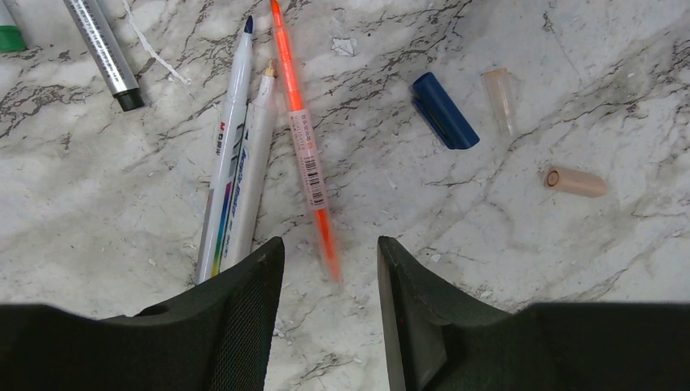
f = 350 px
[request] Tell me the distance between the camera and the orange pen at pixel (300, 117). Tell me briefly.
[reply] Roughly 15.7 cm from the viewpoint.
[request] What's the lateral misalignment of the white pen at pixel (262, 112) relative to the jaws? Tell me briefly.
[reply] 3.0 cm to the left or so.
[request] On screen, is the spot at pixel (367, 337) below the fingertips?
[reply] Yes.
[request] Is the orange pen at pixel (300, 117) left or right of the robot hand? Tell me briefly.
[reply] Easy: left.
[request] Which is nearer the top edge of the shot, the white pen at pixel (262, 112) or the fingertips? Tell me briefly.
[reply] The white pen at pixel (262, 112) is nearer the top of the shot than the fingertips.
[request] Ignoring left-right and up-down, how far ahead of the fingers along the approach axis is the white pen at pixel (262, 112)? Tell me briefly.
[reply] 4.6 cm ahead.
